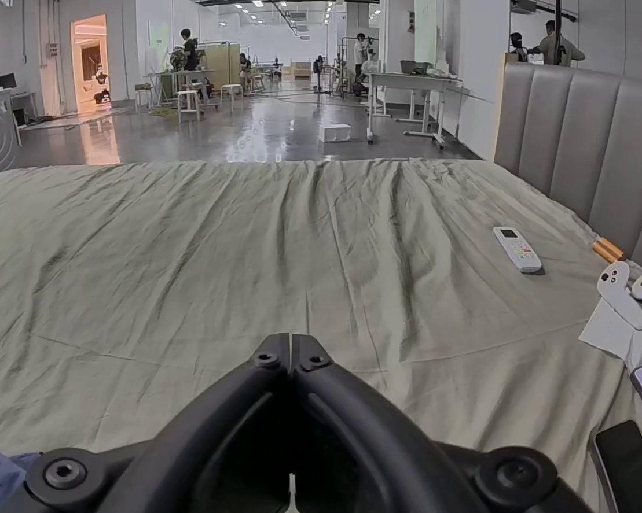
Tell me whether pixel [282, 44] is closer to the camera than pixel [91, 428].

nope

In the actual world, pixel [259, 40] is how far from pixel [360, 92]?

approx. 2.58m

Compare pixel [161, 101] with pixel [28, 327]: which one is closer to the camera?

pixel [28, 327]

